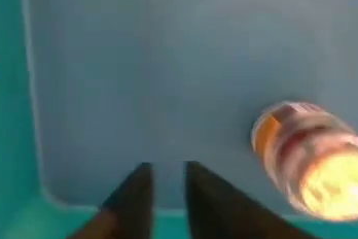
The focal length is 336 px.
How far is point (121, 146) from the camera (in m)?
0.200
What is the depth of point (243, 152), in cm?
19.4
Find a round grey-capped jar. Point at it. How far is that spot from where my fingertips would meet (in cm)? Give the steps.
Where the fingertips would meet: at (168, 175), depth ≈ 10.9 cm
Round grey-capped jar: at (316, 158), depth ≈ 13.4 cm
Ahead = object depth − fingertip depth = 13.4 − 10.9 = 2.5 cm
Right of the fingertips ≈ 6.2 cm
Down from the fingertips ≈ -0.2 cm
Total distance = √(ahead² + right² + down²) = √(2.5² + 6.2² + (-0.2)²) = 6.7 cm
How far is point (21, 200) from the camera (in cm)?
19.8
